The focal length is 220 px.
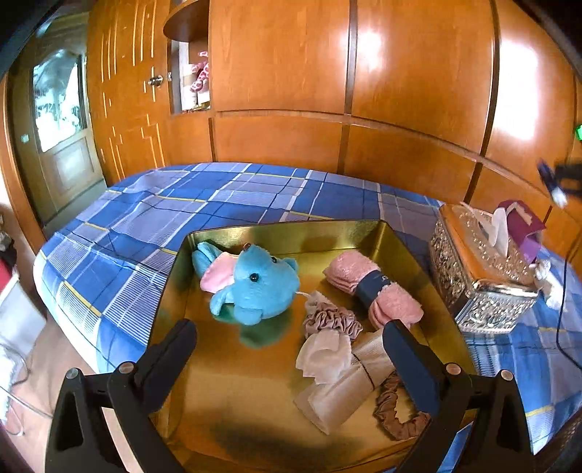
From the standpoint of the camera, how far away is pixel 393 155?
48.4cm

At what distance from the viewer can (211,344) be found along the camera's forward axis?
21.2 cm

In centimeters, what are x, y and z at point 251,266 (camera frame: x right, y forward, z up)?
(-3.5, 20.6, -1.2)

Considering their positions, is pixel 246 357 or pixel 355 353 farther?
pixel 246 357

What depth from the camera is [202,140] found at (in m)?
0.607

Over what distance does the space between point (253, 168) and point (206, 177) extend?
13.0cm

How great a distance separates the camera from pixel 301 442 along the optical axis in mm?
139

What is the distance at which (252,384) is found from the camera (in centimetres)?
18.2

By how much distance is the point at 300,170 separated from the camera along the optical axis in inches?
21.89

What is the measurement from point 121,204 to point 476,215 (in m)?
0.705

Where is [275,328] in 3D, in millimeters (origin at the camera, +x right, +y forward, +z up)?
(-15, 229, -80)

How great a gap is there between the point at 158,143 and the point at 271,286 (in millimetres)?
1323

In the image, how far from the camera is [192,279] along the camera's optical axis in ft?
0.895

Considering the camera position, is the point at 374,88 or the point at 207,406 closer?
the point at 207,406

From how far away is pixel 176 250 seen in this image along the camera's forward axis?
1.061 feet

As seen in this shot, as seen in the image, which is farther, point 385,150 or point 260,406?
point 385,150

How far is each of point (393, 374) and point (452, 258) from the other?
0.491 feet

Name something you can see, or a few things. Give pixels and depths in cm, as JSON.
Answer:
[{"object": "gold tray", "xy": [226, 393], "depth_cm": 17.3}, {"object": "blue plush toy", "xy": [255, 284], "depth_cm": 20.3}]
